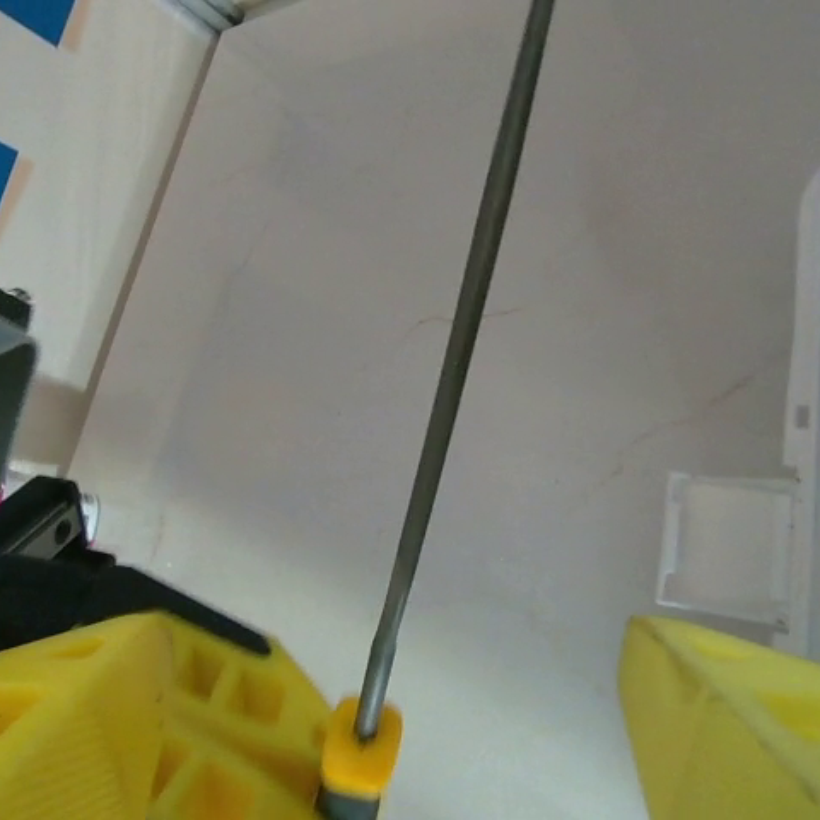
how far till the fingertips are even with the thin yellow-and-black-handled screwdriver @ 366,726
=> around 0.7 cm
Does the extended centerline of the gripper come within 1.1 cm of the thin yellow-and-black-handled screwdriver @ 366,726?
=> no
